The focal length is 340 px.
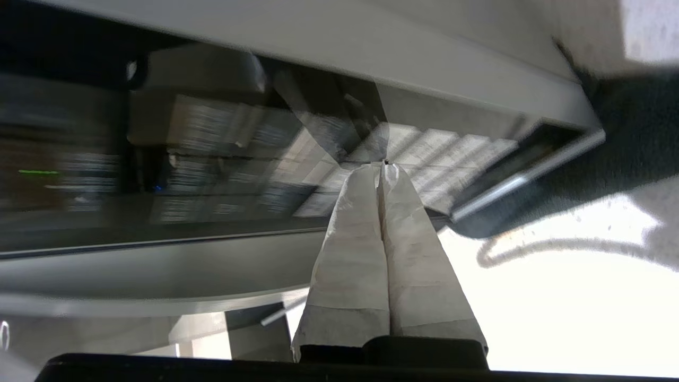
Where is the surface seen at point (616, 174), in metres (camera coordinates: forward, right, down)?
(0.166, 0.136, -0.008)

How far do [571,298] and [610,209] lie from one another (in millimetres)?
53

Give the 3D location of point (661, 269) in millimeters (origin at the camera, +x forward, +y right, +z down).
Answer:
(154, 148, 36)

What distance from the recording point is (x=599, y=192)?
0.173 meters

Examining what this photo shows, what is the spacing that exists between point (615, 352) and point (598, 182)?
0.086m

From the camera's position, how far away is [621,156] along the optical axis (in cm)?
16.3

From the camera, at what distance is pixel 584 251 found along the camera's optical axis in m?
0.180

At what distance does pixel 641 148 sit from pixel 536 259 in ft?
0.260

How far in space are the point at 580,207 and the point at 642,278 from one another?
42 mm

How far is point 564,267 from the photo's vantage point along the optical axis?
0.188 m

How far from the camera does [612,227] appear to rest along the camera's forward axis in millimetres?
169

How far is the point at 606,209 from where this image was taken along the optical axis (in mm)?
171

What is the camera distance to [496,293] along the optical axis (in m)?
0.223

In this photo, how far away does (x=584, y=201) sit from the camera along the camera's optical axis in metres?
0.179

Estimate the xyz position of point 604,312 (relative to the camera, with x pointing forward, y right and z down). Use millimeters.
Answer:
(172, 136, 62)

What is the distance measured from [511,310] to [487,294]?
18 millimetres

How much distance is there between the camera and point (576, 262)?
0.602ft
